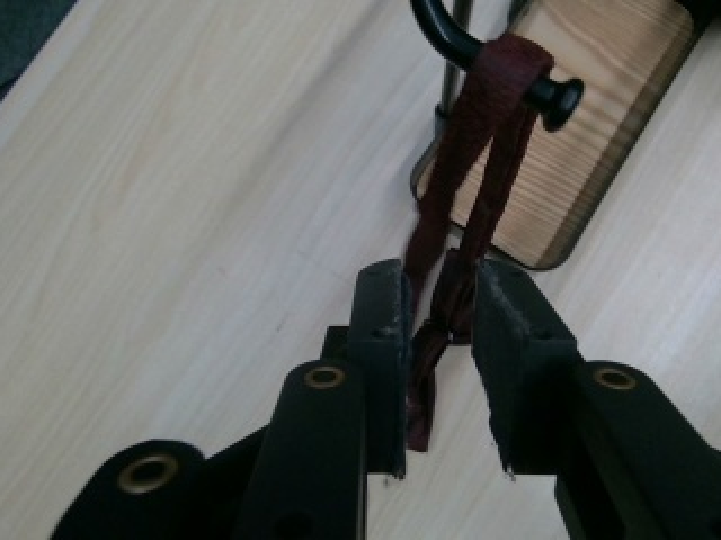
Q: Is the surface at <708, 426> more in the foreground than the surface at <7, 331>? Reply YES or NO.
A: YES
Q: Report the depth difference of the surface at <28, 21> with respect to the surface at <237, 192>. Round it.
A: 0.91 m
Q: Please report the distance between the lens and the surface at <64, 95>. Round it.
A: 0.35 m
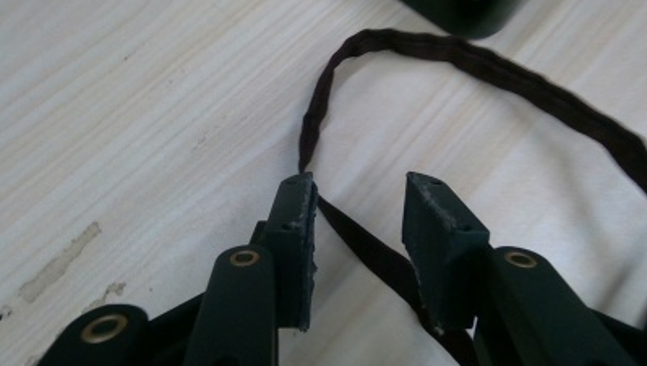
Q: Is the surface at <13, 327> more in the foreground than the surface at <448, 230>? Reply YES or NO.
A: NO
Q: Please report the distance between the lens and the surface at <60, 263>. Round it.
A: 0.14 m
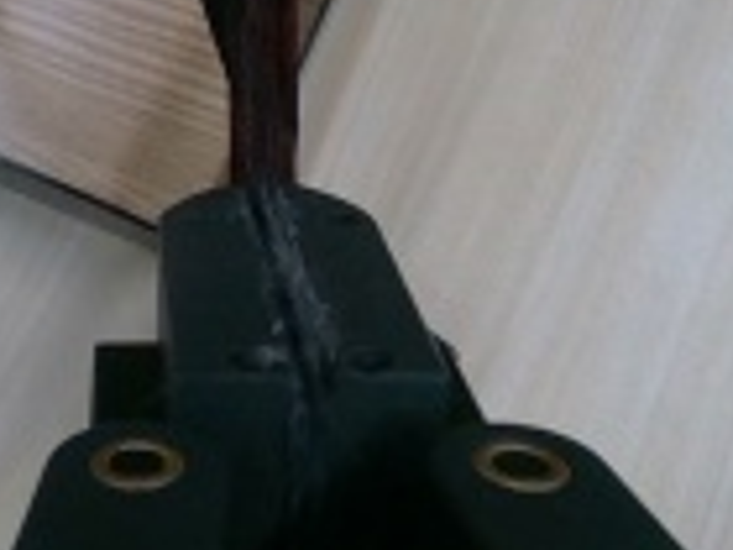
Q: Is the surface at <70, 416> more in the foreground than the surface at <269, 374>? Reply YES or NO.
A: NO
Q: Please report the distance between the lens and the surface at <505, 474>. Round it.
A: 0.08 m
